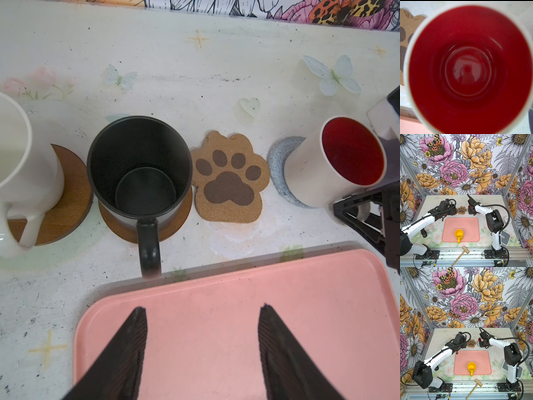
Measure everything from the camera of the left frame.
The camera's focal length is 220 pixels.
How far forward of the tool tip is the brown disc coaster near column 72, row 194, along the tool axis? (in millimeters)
159 millimeters
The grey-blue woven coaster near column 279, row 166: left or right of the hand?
right
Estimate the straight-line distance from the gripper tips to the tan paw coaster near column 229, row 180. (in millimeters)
215 millimeters
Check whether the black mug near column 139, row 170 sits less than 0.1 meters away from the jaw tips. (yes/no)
no
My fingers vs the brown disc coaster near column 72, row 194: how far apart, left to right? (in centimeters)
14.7 centimeters left
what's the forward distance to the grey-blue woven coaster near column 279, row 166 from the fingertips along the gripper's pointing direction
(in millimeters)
237 millimeters
